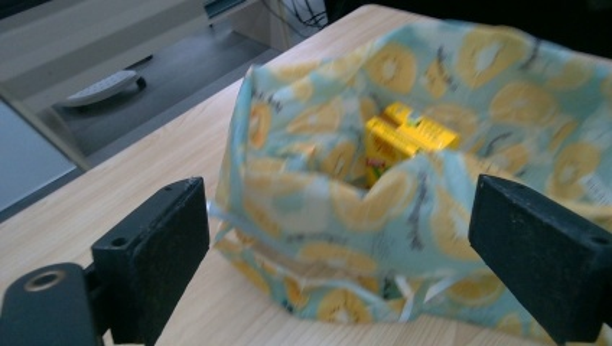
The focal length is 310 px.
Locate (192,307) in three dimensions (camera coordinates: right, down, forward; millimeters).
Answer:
(-107, 127, 293)

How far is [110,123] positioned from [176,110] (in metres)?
0.36

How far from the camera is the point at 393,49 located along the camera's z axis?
23.9 cm

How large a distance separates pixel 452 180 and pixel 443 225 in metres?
0.04

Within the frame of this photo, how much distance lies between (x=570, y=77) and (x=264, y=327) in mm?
298

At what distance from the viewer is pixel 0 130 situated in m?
1.09

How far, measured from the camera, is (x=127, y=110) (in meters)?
1.66

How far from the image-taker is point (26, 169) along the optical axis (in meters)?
1.20

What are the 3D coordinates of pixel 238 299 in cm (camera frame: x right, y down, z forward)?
(-6.3, 11.7, 29.1)

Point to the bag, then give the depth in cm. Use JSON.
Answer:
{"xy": [435, 74], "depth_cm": 23.9}

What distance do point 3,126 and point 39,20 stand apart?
398mm

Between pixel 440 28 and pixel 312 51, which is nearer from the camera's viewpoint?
pixel 440 28

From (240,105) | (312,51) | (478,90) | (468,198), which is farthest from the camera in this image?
(312,51)

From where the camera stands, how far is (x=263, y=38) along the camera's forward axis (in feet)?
6.12

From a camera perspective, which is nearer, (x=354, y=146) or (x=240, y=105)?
(x=240, y=105)

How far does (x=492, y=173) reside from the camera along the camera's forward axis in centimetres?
19.1

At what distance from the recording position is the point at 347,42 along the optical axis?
1.848 ft

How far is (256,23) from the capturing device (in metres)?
1.84
